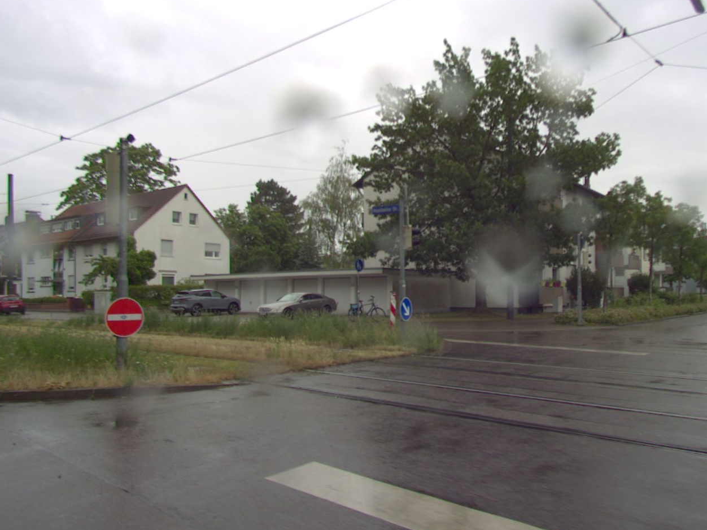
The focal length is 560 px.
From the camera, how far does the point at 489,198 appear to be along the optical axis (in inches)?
945

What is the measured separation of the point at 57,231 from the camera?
60.7 m

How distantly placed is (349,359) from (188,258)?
43.6m

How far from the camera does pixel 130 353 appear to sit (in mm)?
14345

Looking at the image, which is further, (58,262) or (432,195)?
(58,262)

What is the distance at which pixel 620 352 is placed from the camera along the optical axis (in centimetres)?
1209

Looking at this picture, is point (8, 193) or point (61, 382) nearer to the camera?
point (61, 382)

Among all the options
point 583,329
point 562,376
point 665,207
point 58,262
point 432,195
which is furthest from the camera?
point 58,262

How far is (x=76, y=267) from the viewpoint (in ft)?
182

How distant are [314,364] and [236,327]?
827cm

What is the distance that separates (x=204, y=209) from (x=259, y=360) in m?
44.6

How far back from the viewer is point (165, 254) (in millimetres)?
51325

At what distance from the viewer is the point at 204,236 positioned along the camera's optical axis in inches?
2134

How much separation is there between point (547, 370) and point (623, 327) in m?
15.3

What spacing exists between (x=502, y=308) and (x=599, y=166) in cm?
1135

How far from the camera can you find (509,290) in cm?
3246

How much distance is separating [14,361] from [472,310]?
90.9ft

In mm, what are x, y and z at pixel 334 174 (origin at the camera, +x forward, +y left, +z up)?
(56348, 1723, 8710)

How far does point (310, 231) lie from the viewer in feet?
181

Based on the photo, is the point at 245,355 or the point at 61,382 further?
the point at 245,355

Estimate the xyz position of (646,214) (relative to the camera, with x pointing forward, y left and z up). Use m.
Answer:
(33.03, -18.03, 3.06)

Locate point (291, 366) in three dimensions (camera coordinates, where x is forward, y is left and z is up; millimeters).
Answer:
(11058, 1167, -1915)

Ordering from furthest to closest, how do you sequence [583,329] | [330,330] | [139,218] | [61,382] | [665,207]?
[139,218] > [665,207] > [583,329] > [330,330] > [61,382]
